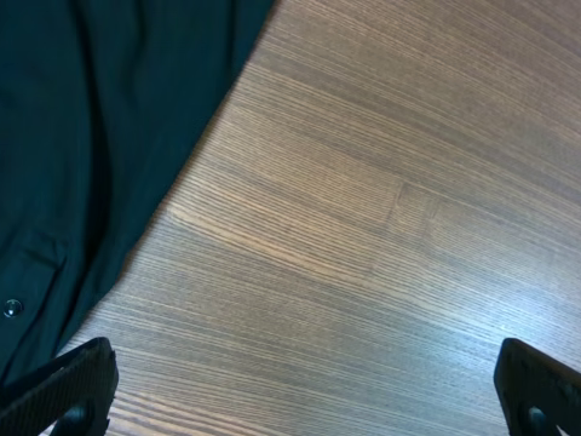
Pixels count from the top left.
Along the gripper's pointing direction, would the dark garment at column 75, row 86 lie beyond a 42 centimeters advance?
no
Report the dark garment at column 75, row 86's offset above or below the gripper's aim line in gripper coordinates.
3.8 centimeters up
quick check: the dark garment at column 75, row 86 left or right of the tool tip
left
